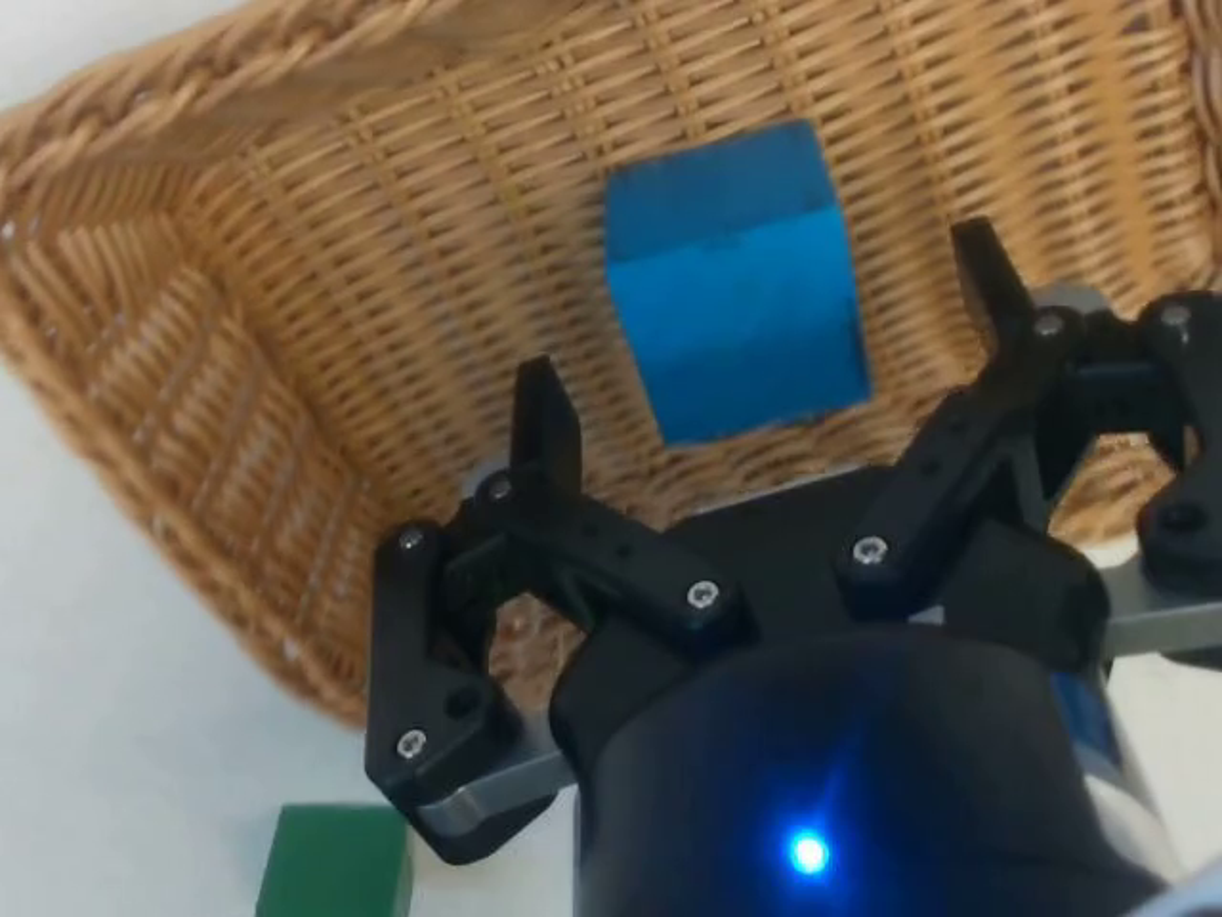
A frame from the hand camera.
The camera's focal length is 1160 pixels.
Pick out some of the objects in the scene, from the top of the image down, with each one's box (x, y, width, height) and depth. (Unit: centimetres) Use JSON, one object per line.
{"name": "wicker basket", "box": [0, 0, 1222, 718], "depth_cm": 30.1}
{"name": "blue cube", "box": [605, 122, 266, 321], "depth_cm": 24.1}
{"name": "green block", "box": [256, 806, 156, 111], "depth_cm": 43.4}

